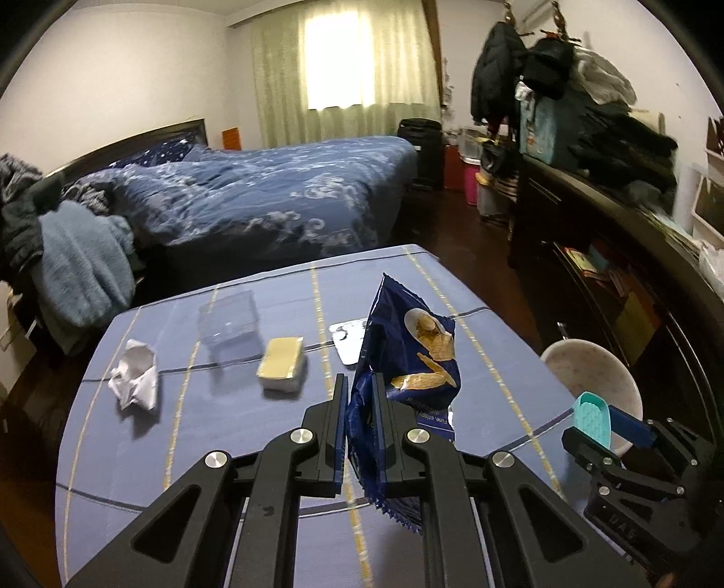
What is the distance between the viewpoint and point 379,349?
0.436ft

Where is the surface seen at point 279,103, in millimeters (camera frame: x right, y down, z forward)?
(-895, -2403, 2465)

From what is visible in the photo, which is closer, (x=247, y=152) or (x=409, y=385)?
(x=409, y=385)

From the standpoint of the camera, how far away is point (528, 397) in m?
0.216

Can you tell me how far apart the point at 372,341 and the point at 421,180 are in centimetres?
273.4

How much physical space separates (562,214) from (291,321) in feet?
3.121

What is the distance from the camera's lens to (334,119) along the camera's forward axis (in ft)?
8.282

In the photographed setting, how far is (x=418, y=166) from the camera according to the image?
7.814 ft

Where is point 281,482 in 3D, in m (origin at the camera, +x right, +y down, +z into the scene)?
(-0.018, 0.041, 0.055)

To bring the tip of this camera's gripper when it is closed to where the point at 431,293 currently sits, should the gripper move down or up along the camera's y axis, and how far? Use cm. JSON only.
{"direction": "up", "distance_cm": 5.8}

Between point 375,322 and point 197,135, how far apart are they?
9.894 ft

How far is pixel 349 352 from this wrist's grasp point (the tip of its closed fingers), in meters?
0.141

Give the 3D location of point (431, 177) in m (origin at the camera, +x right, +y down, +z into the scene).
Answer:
(0.733, -1.315, 2.430)

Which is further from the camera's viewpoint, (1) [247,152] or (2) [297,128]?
(2) [297,128]

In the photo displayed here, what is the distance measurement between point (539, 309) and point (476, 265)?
20.32 inches

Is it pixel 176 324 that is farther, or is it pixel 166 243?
pixel 166 243

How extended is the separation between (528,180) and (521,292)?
0.544 m

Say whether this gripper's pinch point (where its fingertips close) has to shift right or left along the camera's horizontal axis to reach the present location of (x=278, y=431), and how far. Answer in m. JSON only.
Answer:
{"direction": "left", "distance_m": 0.066}

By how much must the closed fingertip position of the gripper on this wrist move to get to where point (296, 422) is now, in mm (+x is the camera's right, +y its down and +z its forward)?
(-51, 59, 88)

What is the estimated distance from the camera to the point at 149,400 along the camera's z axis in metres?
0.210

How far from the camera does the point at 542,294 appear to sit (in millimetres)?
913

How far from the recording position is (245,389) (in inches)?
9.70

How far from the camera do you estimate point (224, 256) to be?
1.828ft

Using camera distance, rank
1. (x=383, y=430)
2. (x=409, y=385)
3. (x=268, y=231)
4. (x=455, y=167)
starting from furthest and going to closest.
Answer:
1. (x=455, y=167)
2. (x=268, y=231)
3. (x=409, y=385)
4. (x=383, y=430)

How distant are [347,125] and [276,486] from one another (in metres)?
3.235

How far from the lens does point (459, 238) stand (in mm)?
1676

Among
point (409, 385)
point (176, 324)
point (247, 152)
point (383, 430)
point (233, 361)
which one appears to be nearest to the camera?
point (383, 430)
